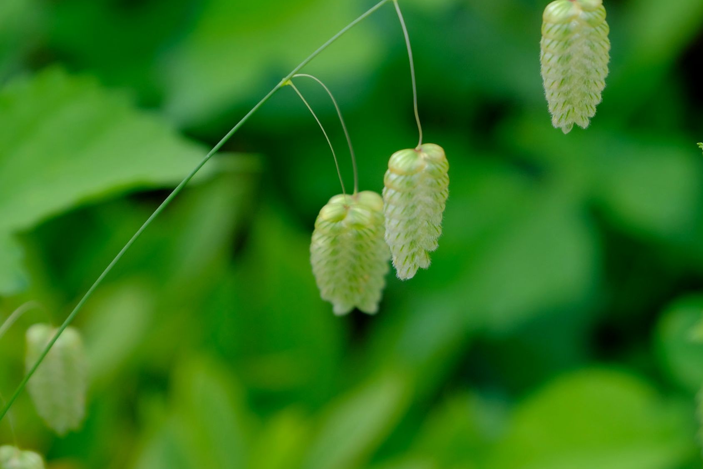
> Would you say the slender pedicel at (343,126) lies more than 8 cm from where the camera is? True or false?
true
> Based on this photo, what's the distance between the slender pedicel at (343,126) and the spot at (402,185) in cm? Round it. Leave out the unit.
1
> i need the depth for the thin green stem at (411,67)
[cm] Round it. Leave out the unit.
13
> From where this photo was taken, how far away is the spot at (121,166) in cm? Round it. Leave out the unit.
16
